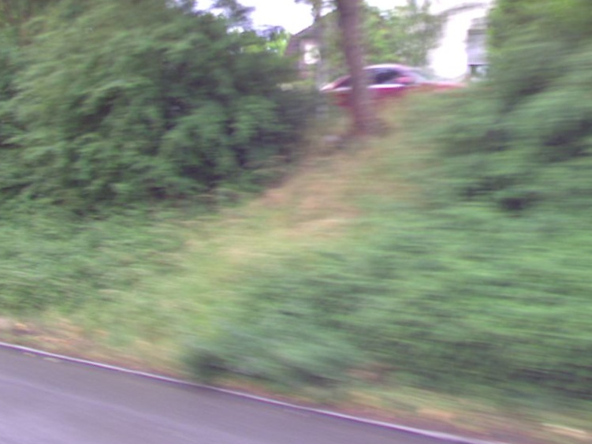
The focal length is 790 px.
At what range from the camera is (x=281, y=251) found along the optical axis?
10042mm

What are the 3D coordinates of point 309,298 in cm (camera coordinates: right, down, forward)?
(15, 77, 821)

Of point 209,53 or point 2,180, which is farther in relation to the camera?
point 2,180

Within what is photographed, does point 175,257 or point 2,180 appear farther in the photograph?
point 2,180

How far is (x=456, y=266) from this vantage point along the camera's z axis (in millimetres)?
6808

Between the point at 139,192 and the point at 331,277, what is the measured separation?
5236 mm

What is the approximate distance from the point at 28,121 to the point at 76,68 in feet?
9.84

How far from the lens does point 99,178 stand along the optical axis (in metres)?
13.2

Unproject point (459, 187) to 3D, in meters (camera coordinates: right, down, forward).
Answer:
(1.73, -0.36, 8.22)

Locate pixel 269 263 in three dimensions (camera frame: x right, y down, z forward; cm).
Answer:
(-33, 51, 1012)

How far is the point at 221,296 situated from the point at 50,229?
15.9 feet

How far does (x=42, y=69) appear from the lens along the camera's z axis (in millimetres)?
14746

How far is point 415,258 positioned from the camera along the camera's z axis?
6.96m

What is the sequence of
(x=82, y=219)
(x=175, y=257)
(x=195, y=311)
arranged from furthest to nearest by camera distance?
(x=82, y=219)
(x=175, y=257)
(x=195, y=311)

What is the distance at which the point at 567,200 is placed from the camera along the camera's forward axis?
7.07 meters

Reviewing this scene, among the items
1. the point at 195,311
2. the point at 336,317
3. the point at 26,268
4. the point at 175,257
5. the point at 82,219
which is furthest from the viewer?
the point at 82,219

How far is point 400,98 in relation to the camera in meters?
14.8

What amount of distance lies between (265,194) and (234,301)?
4012 millimetres

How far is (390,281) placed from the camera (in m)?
7.69

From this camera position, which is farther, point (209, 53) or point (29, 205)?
point (29, 205)

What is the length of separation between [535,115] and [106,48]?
7520 mm

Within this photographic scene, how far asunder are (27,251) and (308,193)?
448 centimetres

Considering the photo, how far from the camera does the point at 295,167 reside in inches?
525
